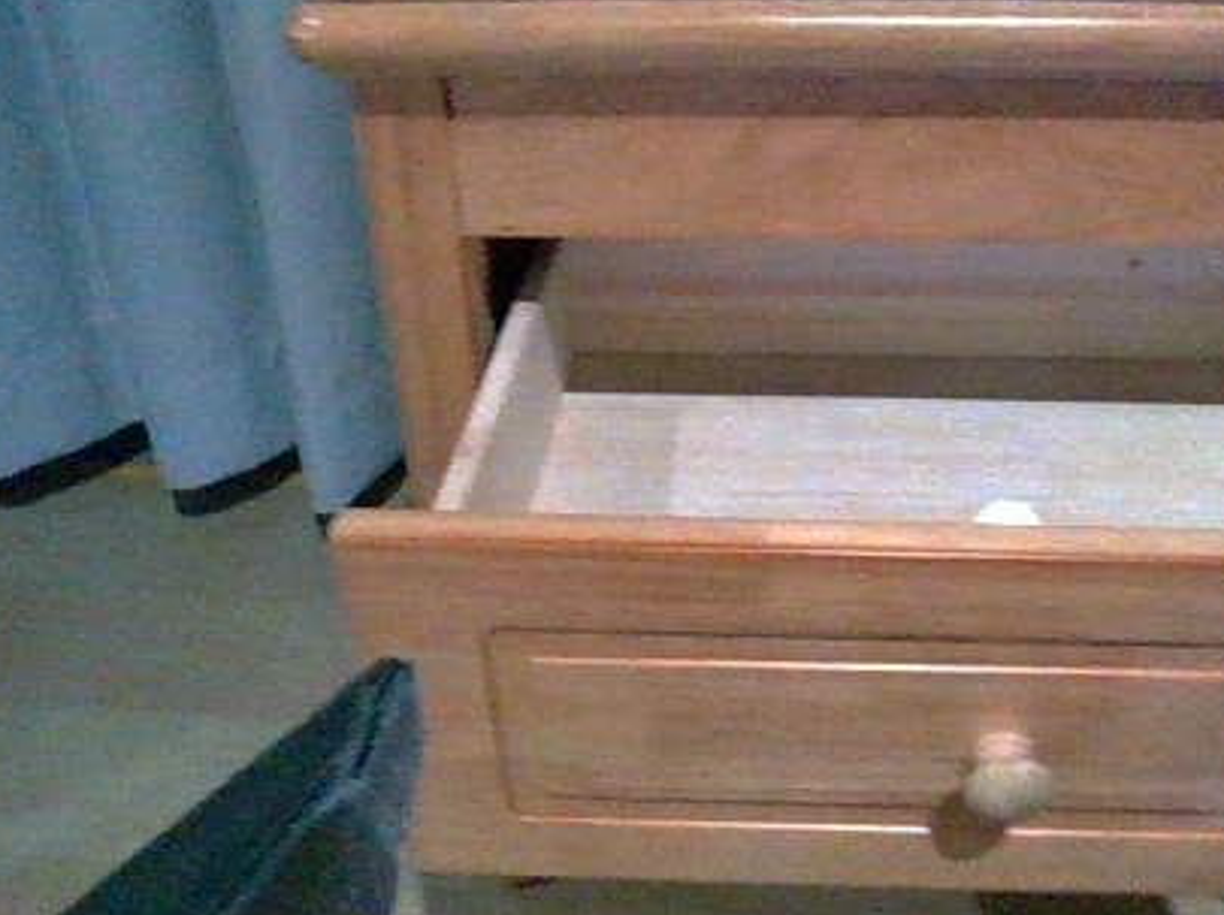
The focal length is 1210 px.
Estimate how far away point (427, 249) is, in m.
0.47
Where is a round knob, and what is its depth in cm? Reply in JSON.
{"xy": [1010, 786], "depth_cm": 34.8}
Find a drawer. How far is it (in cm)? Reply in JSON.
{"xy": [956, 548], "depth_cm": 32.5}
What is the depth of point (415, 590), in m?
0.34
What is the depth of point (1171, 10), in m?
0.41
